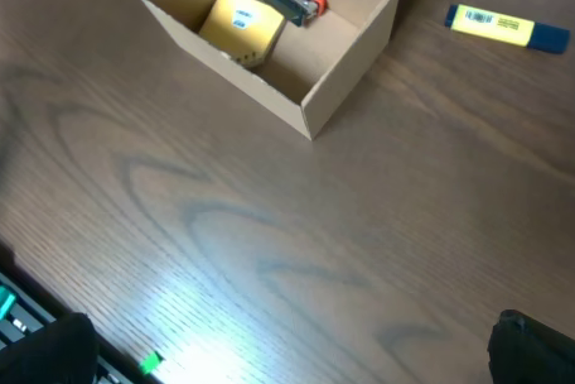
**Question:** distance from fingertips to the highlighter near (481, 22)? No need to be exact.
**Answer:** 42 cm.

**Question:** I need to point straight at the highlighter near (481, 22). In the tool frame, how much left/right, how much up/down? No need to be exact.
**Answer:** Right: 19 cm, up: 6 cm.

